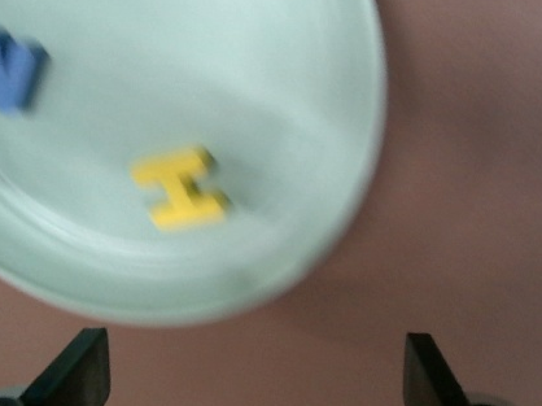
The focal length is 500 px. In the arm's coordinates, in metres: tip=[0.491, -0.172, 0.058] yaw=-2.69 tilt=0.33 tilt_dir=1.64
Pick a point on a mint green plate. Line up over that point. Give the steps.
Mint green plate: at (370, 84)
Spot straight below the gripper: (276, 285)
Error right in the image ≈ 0.034 m
Error up in the image ≈ 0.079 m
Image right, in the arm's axes = (cos(yaw), sin(yaw)) = (cos(-2.69), sin(-2.69)) = (-0.900, -0.436)
Image up, in the arm's axes = (-sin(yaw), cos(yaw)) = (0.436, -0.900)
Move = error right × image right + error up × image up = 0.034 × (-0.900, -0.436) + 0.079 × (0.436, -0.900) = (0.004, -0.086) m
Target = tip + move = (0.491, -0.172) + (0.004, -0.086) = (0.495, -0.258) m
Distance to move = √(0.004² + (-0.086)²) = 0.086 m
Lined up before moving (within 0.02 m)? 0.086 ≥ 0.02, so no
